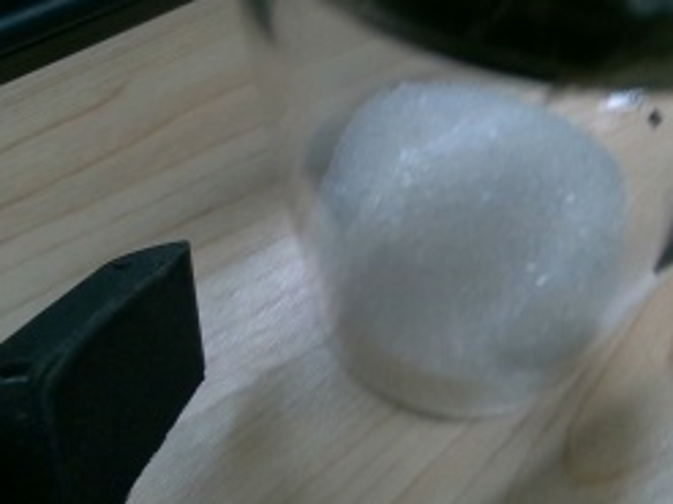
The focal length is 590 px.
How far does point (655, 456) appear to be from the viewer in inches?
5.32

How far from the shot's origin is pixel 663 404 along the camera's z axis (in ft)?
0.464

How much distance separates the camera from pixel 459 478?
0.430 feet

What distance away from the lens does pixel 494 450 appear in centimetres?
13.4

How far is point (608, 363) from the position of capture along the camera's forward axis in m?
0.146
